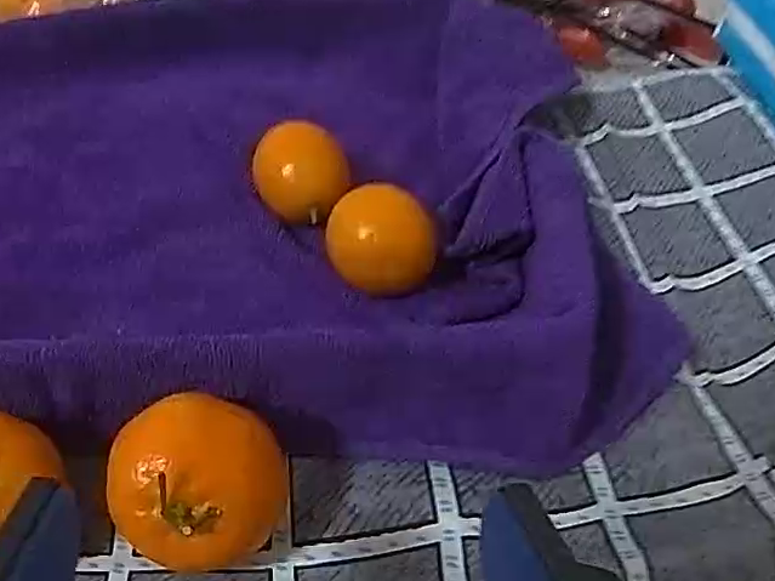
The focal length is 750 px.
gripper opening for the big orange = 4.2 cm
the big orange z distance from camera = 15.9 cm
